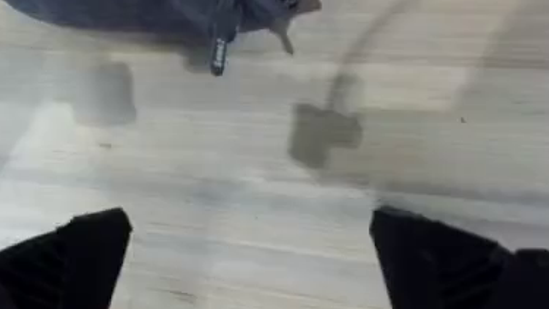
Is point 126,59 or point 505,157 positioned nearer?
point 505,157

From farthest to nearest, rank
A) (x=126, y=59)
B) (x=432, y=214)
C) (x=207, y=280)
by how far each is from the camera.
1. (x=207, y=280)
2. (x=126, y=59)
3. (x=432, y=214)

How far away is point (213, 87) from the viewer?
0.398 m

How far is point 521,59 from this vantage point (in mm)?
343

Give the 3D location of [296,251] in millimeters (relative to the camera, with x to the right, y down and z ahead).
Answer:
(17, 75, 412)

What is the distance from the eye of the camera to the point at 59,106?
43.5 centimetres

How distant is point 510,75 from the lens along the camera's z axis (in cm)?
34.7

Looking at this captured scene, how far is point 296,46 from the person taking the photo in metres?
0.375

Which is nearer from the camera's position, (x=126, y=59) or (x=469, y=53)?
(x=469, y=53)

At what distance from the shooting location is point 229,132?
403 millimetres

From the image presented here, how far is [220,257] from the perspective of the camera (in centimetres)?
43.1

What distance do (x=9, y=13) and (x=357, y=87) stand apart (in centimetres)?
28.3

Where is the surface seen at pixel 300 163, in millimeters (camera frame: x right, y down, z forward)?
(19, 7, 395)

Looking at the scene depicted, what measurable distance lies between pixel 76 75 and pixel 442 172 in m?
0.287

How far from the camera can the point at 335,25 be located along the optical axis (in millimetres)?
366

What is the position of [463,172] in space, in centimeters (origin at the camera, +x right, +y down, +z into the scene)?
(12.7, 1.2, 36.8)

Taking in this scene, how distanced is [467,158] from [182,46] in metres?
0.215

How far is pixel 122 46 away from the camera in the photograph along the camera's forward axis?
0.408 m

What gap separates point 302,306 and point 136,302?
150mm

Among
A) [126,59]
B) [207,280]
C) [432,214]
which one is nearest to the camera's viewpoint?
[432,214]

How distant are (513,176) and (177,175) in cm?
24.1

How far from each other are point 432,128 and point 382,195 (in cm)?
5.8

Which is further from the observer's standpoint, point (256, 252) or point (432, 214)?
point (256, 252)
